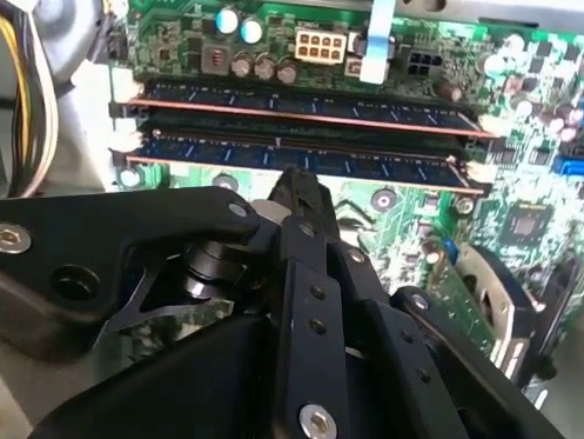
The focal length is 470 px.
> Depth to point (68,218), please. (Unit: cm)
7.9 centimetres.
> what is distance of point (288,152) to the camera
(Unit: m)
0.190 metres.
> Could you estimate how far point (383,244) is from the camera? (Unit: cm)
23.2 centimetres.
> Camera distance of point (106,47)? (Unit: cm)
18.5 centimetres.
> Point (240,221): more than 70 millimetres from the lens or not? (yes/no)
Yes.
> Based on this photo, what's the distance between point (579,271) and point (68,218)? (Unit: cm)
24.6 centimetres.
